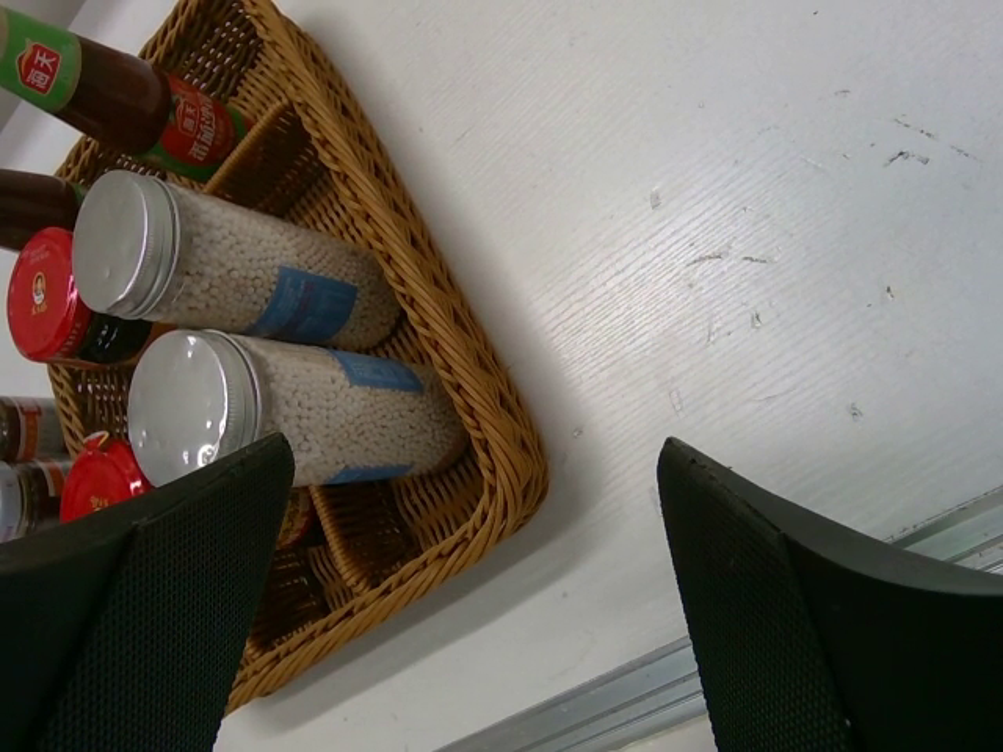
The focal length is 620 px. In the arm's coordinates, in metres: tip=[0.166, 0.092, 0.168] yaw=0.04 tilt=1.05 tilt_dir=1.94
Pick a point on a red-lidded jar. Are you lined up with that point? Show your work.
Red-lidded jar: at (54, 328)
Where the gripper would land if lowered straight down: (657, 443)
Offset right in the picture ≈ -0.243 m
Offset up in the picture ≈ 0.053 m
Picture right, in the arm's axes = (cos(yaw), sin(yaw)) = (cos(0.04), sin(0.04)) = (0.999, 0.040)
Picture up, in the arm's axes = (-sin(yaw), cos(yaw)) = (-0.040, 0.999)
Move = offset right * picture right + offset up * picture up = -0.243 * (0.999, 0.040) + 0.053 * (-0.040, 0.999) = (-0.245, 0.043) m
Target = tip + move = (0.166, 0.092) + (-0.245, 0.043) = (-0.079, 0.135) m
Length of the move = sqrt((-0.245)^2 + 0.043^2) = 0.249 m
Lined up (within 0.02 m)? 0.249 >= 0.02, so no
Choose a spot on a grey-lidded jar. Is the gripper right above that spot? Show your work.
Grey-lidded jar: at (361, 419)
Where the gripper would land if lowered straight down: (657, 443)
Offset right in the picture ≈ -0.093 m
Offset up in the picture ≈ 0.011 m
Picture right, in the arm's axes = (cos(yaw), sin(yaw)) = (cos(0.04), sin(0.04)) = (0.999, 0.040)
Picture up, in the arm's axes = (-sin(yaw), cos(yaw)) = (-0.040, 0.999)
Move = offset right * picture right + offset up * picture up = -0.093 * (0.999, 0.040) + 0.011 * (-0.040, 0.999) = (-0.093, 0.007) m
Target = tip + move = (0.166, 0.092) + (-0.093, 0.007) = (0.073, 0.099) m
Length of the move = sqrt((-0.093)^2 + 0.007^2) = 0.093 m
Lined up (within 0.02 m)? 0.093 >= 0.02, so no
